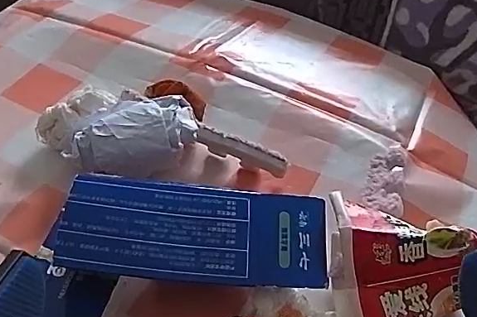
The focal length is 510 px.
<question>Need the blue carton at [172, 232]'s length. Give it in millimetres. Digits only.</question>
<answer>147</answer>
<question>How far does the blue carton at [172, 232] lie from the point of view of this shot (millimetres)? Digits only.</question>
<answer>265</answer>
